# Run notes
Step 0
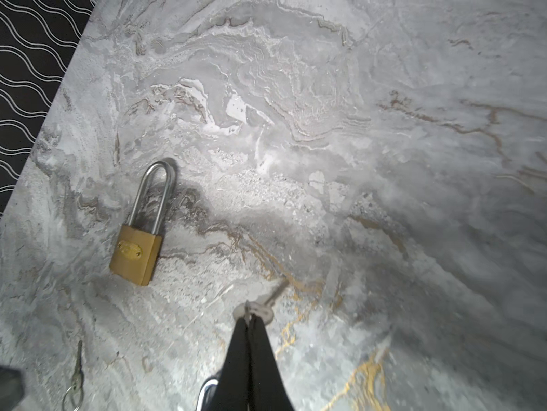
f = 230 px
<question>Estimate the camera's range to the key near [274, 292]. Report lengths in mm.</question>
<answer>about 168 millimetres</answer>
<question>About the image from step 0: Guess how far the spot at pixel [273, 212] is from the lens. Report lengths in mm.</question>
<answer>about 182 millimetres</answer>
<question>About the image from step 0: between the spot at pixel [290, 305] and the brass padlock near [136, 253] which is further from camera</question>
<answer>the brass padlock near [136, 253]</answer>
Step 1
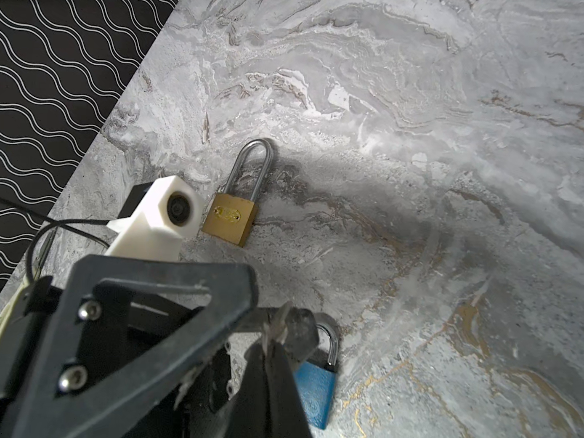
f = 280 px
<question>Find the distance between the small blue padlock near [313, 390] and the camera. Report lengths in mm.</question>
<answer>about 210 millimetres</answer>
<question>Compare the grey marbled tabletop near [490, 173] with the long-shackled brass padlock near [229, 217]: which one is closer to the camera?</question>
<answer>the grey marbled tabletop</answer>
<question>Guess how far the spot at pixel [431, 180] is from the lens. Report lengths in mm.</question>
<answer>about 236 millimetres</answer>
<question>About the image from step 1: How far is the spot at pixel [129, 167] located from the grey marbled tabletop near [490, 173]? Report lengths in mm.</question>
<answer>about 457 millimetres</answer>
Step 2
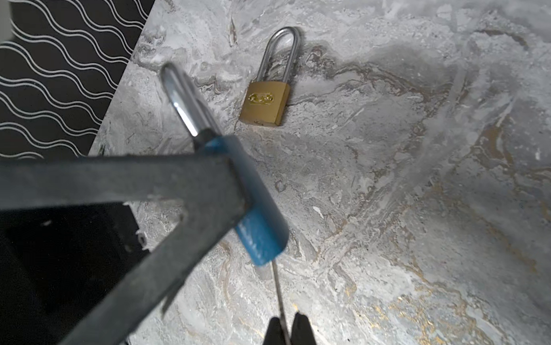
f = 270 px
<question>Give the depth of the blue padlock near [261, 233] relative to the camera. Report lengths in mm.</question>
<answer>about 73 millimetres</answer>
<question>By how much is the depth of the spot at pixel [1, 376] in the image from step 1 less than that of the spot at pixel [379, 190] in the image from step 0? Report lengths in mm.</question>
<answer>69 millimetres</answer>
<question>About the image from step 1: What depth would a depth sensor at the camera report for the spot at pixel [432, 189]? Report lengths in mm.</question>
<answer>about 234 millimetres</answer>
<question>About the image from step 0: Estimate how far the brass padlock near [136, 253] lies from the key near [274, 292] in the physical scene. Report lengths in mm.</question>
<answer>about 137 millimetres</answer>
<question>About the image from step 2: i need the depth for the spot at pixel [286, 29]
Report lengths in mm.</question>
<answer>about 317 millimetres</answer>
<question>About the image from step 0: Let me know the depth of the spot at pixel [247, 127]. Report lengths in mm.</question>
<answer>about 211 millimetres</answer>
